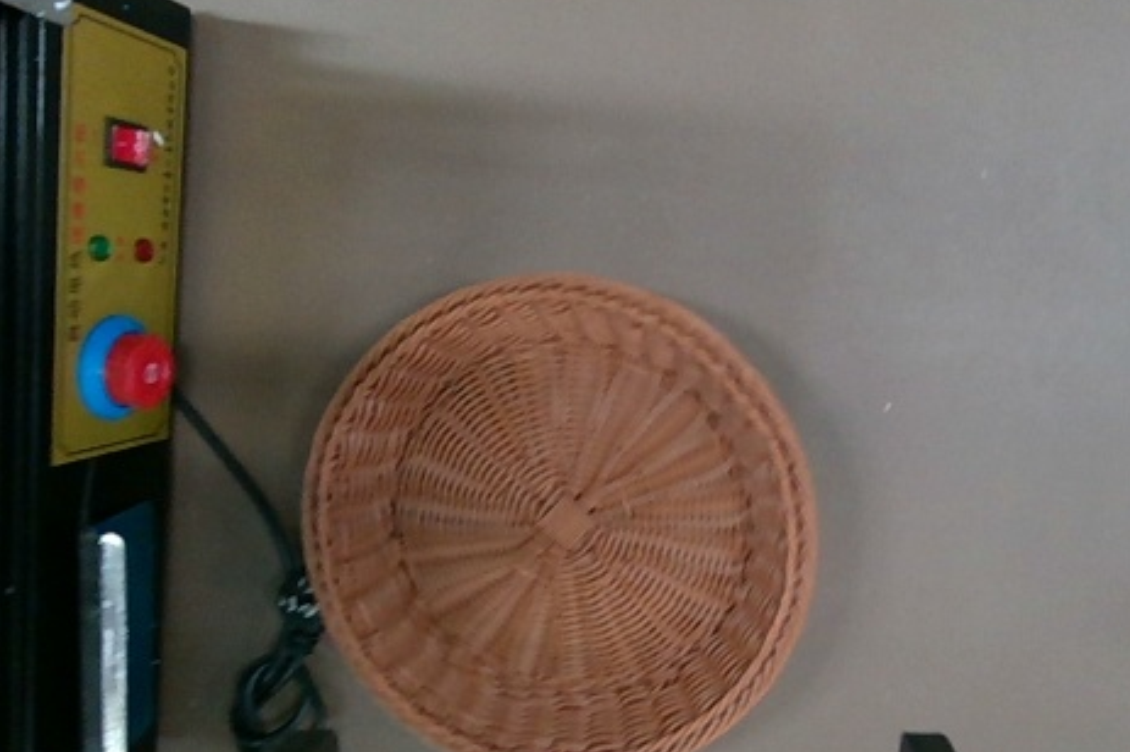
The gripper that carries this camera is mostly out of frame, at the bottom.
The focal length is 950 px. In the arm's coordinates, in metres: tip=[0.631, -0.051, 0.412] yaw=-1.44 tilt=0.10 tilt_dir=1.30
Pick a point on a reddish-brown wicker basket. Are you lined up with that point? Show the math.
Reddish-brown wicker basket: at (562, 494)
Where the gripper would land: (734, 450)
Gap right in the image ≈ -0.103 m
Gap up in the image ≈ -0.027 m
Image right, in the arm's axes = (cos(yaw), sin(yaw)) = (cos(-1.44), sin(-1.44)) = (0.130, -0.991)
Image up, in the arm's axes = (-sin(yaw), cos(yaw)) = (0.991, 0.130)
Move = gap right × image right + gap up × image up = -0.103 × (0.130, -0.991) + (-0.027) × (0.991, 0.130) = (-0.040, 0.099) m
Target = tip + move = (0.631, -0.051) + (-0.040, 0.099) = (0.591, 0.048) m
Distance to move = √((-0.040)² + 0.099²) = 0.107 m
Lined up (within 0.02 m)? 0.107 ≥ 0.02, so no
